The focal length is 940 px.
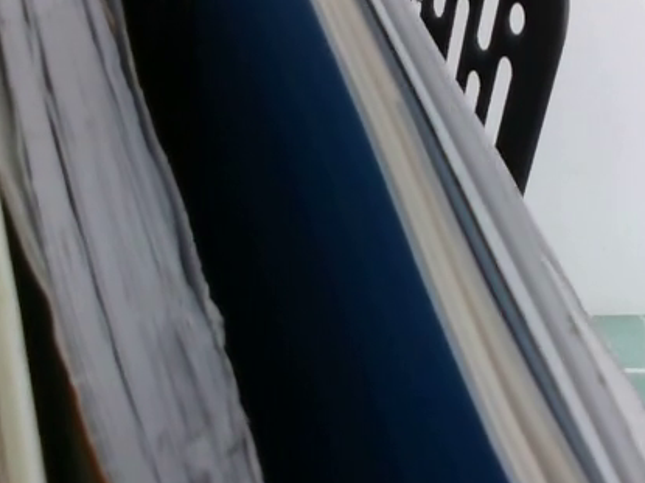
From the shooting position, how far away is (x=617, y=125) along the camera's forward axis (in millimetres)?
473

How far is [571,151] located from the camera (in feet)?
1.587

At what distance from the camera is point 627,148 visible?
49.2cm

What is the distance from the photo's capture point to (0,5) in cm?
14.0

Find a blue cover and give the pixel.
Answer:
[344, 353]

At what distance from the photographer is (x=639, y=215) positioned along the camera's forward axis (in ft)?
1.797

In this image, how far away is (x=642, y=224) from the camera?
55.8 centimetres
